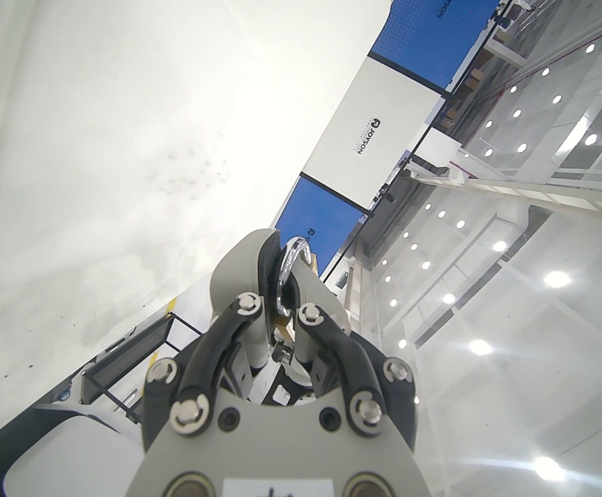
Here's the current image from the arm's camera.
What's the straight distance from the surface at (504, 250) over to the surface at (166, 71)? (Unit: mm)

9661 mm

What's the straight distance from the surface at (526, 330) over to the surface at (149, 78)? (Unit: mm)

8642 mm

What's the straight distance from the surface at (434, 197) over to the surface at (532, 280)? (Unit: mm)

5078 mm

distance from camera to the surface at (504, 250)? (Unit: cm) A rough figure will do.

743 cm

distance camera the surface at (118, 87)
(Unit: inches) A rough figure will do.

5 in

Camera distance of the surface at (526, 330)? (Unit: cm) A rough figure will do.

604 cm

